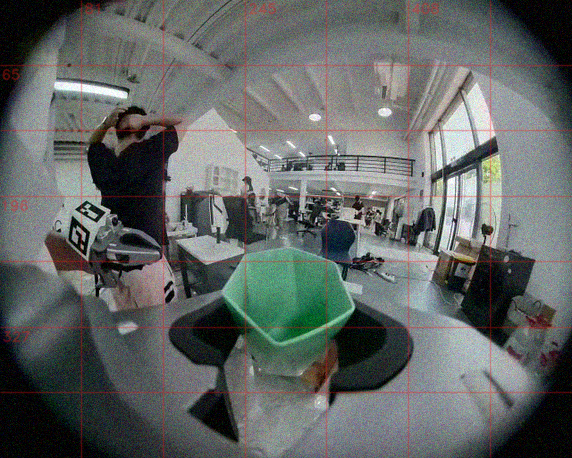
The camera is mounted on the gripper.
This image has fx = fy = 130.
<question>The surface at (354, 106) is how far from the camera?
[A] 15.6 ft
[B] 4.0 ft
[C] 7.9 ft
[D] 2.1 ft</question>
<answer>A</answer>
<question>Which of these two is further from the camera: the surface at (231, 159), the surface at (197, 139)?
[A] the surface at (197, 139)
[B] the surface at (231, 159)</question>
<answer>B</answer>
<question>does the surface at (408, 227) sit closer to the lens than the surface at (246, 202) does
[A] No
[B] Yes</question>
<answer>A</answer>
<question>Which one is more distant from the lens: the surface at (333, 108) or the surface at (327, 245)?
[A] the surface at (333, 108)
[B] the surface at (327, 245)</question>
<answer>A</answer>
